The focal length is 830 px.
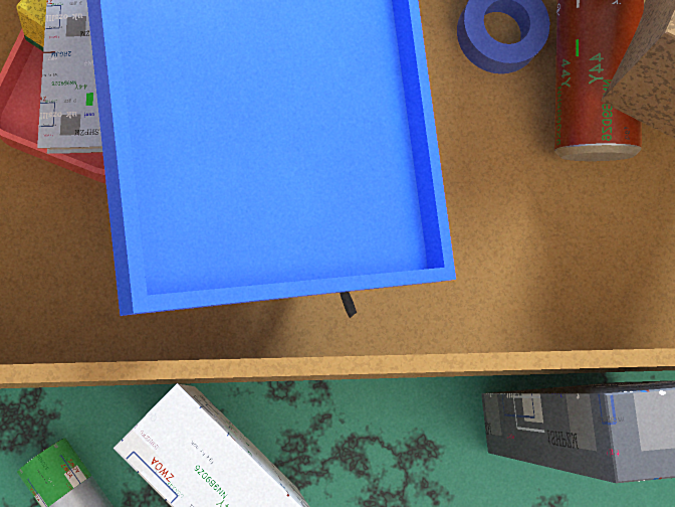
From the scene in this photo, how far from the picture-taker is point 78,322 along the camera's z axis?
20.34 inches

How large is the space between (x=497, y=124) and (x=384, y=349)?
0.566ft

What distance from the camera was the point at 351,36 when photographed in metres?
0.44

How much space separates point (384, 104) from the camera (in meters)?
0.44

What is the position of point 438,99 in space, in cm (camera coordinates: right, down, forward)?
(6.8, -10.5, 57.0)

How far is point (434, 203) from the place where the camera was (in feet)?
1.44

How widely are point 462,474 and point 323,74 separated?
0.27 m

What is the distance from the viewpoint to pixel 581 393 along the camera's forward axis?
1.275ft

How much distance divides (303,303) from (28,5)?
24.4cm

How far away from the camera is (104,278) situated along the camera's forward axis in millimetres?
523

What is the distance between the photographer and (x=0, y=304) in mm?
513

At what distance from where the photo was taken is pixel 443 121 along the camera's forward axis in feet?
1.86

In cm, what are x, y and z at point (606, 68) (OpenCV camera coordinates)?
(16.6, -11.4, 52.4)

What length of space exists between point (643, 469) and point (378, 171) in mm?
188

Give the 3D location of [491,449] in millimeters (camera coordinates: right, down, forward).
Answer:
(97, 123, 529)

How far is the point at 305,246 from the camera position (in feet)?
1.32
